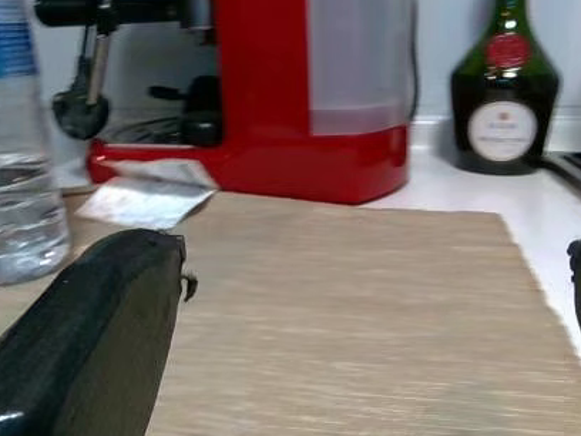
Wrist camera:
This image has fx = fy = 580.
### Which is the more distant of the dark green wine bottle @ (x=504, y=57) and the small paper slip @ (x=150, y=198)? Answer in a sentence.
The dark green wine bottle is farther.

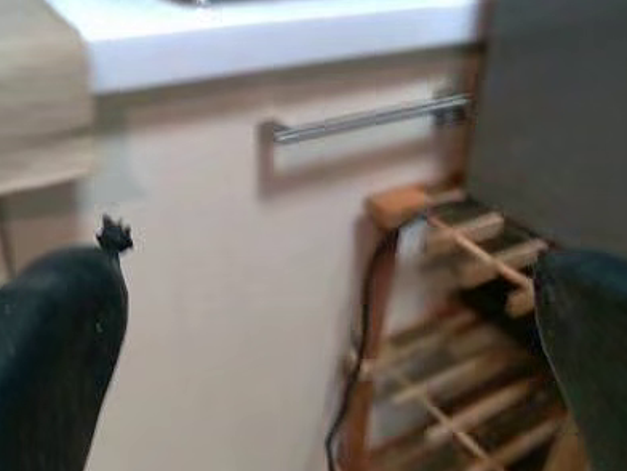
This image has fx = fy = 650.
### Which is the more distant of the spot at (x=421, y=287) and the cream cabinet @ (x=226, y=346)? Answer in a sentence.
The spot at (x=421, y=287) is farther.

